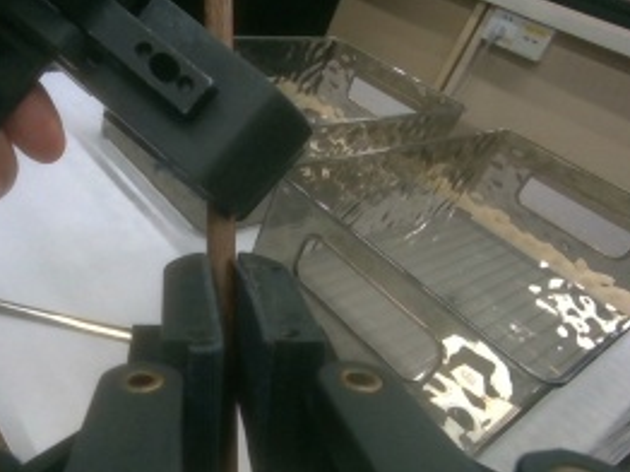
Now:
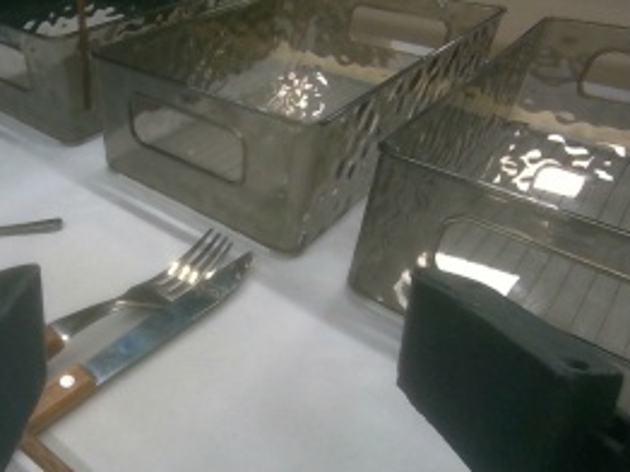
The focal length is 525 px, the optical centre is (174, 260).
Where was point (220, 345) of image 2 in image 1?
out of view
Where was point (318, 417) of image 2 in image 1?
out of view
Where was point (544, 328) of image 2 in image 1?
on the gripper
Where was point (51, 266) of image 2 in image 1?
hidden
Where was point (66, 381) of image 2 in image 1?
out of view
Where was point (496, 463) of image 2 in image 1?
on the gripper
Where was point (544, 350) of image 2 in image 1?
on the gripper
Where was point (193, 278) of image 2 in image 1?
out of view
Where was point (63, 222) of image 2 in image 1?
hidden
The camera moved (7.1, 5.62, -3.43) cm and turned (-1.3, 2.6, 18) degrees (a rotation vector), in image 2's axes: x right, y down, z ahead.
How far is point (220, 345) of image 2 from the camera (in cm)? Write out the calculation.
Same point in image 1: out of view, so can't triangulate
Depth ≈ 23.2 cm
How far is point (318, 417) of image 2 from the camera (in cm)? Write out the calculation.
Same point in image 1: out of view, so can't triangulate
Depth ≈ 20.3 cm
